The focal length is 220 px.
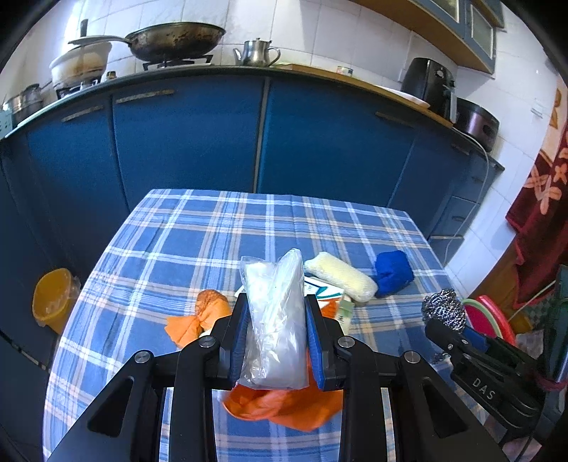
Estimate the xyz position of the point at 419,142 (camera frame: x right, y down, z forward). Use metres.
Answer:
(0.454, -0.324, 0.548)

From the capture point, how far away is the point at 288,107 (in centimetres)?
44.1

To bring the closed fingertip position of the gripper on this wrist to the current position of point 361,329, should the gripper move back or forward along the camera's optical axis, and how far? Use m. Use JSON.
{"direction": "forward", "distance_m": 0.088}

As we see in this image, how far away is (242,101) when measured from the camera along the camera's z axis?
1.369 ft

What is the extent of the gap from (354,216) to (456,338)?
29.4 cm

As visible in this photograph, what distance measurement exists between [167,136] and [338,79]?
423 millimetres

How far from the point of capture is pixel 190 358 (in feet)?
0.214

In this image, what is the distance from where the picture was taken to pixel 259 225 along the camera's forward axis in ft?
1.088

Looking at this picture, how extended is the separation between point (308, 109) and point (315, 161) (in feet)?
0.480

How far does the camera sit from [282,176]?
565mm

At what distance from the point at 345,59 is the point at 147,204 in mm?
1041

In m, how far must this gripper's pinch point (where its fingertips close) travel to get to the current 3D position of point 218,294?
0.095

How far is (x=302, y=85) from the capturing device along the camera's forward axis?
0.407m

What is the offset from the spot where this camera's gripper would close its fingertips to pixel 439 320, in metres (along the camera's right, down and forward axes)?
(0.147, 0.036, 0.022)

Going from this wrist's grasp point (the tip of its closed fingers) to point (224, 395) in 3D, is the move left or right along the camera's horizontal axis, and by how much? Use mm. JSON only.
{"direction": "left", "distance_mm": 33}

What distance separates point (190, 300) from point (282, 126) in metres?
0.436

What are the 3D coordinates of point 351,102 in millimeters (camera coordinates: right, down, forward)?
(183, -352, 449)

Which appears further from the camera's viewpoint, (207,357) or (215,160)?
(215,160)

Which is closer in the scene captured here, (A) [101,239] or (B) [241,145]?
(B) [241,145]

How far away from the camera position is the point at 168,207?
0.338m

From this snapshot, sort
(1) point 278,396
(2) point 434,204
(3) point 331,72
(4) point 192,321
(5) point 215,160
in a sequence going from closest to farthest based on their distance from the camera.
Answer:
(1) point 278,396 → (4) point 192,321 → (3) point 331,72 → (5) point 215,160 → (2) point 434,204

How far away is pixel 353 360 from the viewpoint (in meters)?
0.066

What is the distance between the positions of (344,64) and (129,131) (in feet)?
3.098

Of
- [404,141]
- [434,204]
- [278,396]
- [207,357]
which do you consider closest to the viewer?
[207,357]

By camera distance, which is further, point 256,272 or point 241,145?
point 241,145

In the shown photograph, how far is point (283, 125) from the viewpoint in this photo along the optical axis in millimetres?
472

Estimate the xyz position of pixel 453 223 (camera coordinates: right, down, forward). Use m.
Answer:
(0.899, -0.103, 0.868)
